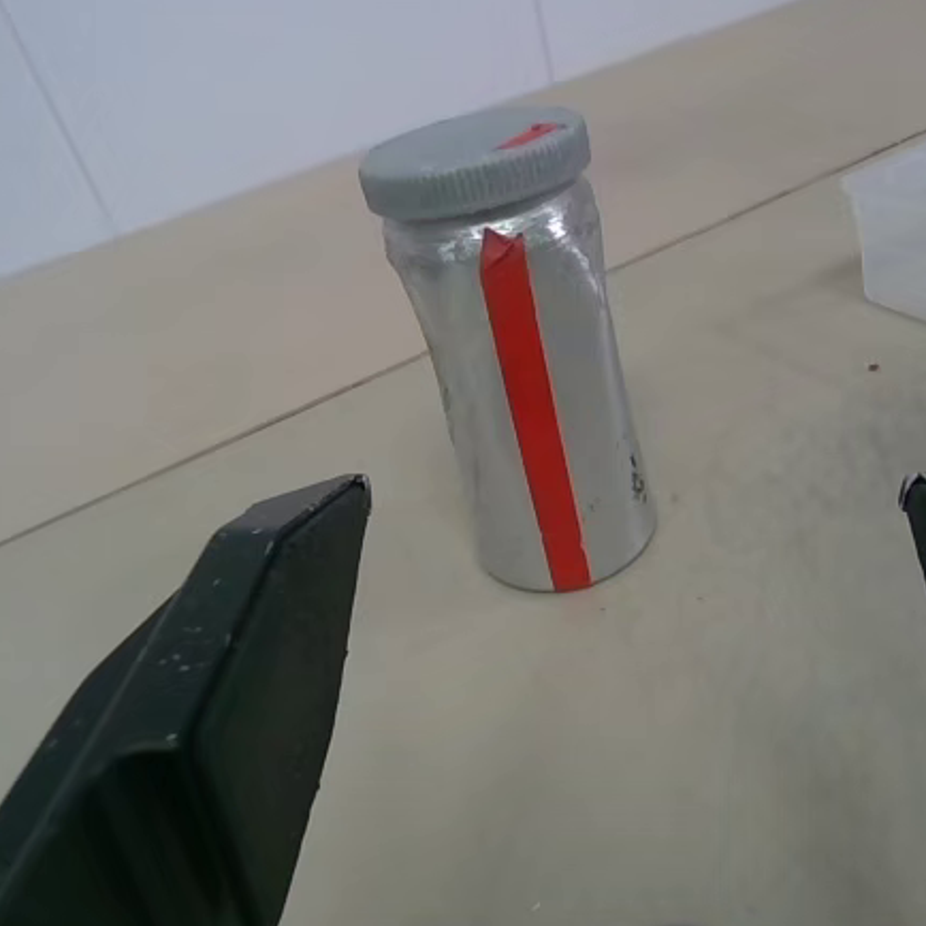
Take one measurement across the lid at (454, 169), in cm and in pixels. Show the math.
True size ≈ 4.5 cm
Edge pixels: (364, 192), (588, 136)
Size in the image = √((588 - 364)² + (192 - 136)²) = 231 px
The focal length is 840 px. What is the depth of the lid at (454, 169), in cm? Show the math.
Depth = focal length × true size / size in the image = 840 × 4.5 / 231 = 16.4 cm
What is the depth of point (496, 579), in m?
0.208
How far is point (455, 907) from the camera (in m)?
0.138
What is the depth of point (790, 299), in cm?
30.3
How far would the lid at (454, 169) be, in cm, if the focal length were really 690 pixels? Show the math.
Depth = focal length × true size / size in the image = 690 × 4.5 / 231 = 13.4 cm
